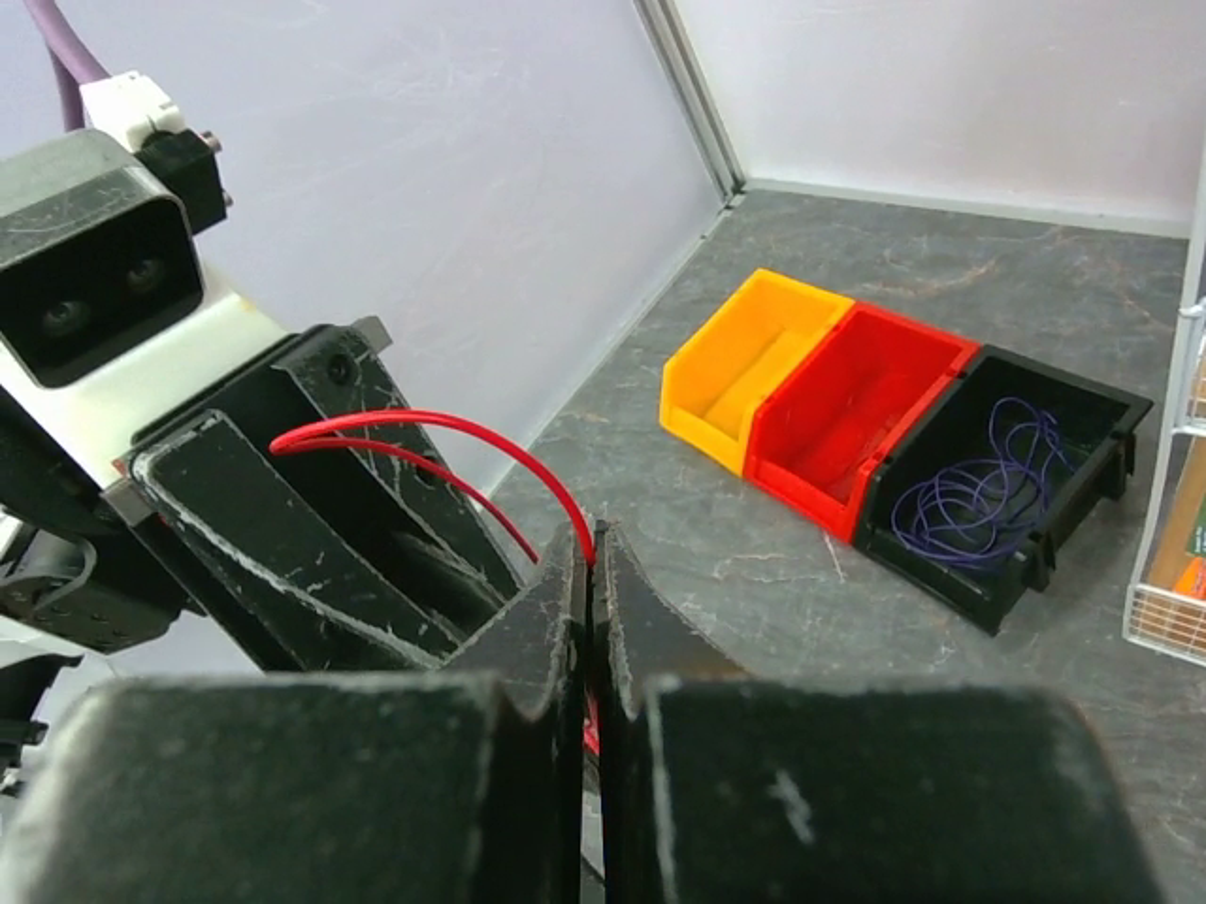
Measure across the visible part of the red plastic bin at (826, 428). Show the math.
Real size ≈ 18.3 cm
Opposite edges: (786, 503), (909, 318)
Size in the image = √((909 - 786)² + (503 - 318)²) = 222 px
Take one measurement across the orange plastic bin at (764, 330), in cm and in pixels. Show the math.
Real size ≈ 18.2 cm
Opposite edges: (688, 442), (794, 281)
Size in the image = √((794 - 688)² + (442 - 281)²) = 193 px
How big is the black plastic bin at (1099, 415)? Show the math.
Real size ≈ 18.0 cm
Opposite edges: (918, 584), (1081, 379)
Size in the image = √((1081 - 918)² + (584 - 379)²) = 262 px
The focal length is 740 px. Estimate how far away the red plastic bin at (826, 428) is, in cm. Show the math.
Depth = focal length · real size / size in the image = 740 · 18.3 / 222 = 61.0 cm
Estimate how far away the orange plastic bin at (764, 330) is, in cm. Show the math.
Depth = focal length · real size / size in the image = 740 · 18.2 / 193 = 69.8 cm
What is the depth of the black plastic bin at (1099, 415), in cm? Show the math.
Depth = focal length · real size / size in the image = 740 · 18.0 / 262 = 50.8 cm
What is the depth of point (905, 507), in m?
0.57
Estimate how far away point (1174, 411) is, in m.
0.29
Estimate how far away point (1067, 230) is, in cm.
67.6
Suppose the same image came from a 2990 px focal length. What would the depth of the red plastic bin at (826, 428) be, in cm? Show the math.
Depth = focal length · real size / size in the image = 2990 · 18.3 / 222 = 246.5 cm
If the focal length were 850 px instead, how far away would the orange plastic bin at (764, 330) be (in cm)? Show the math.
Depth = focal length · real size / size in the image = 850 · 18.2 / 193 = 80.2 cm
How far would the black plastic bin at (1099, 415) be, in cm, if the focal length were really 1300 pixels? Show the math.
Depth = focal length · real size / size in the image = 1300 · 18.0 / 262 = 89.3 cm
